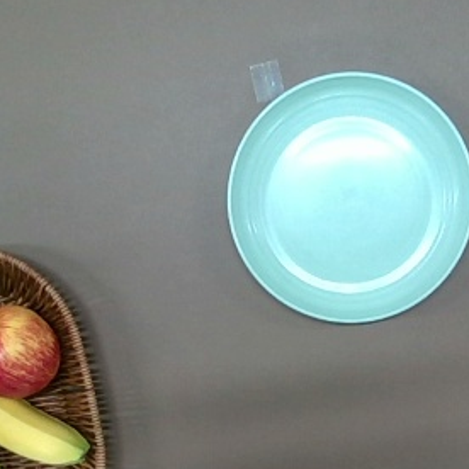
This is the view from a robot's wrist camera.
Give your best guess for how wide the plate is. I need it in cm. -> Something like 19.8cm.
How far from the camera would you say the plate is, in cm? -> 54.6cm from the camera.
